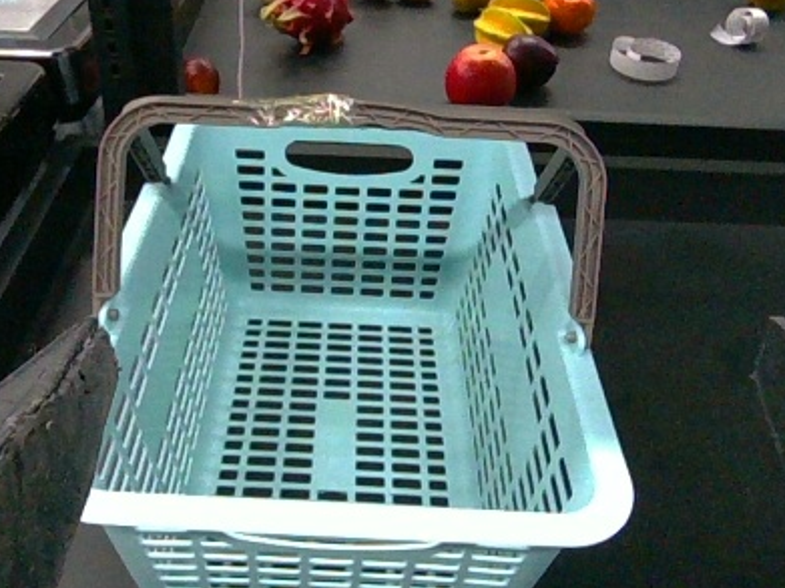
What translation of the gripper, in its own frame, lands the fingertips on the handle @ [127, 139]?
13.5 cm left, then 13.8 cm down, then 33.6 cm forward
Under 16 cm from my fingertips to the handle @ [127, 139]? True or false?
false
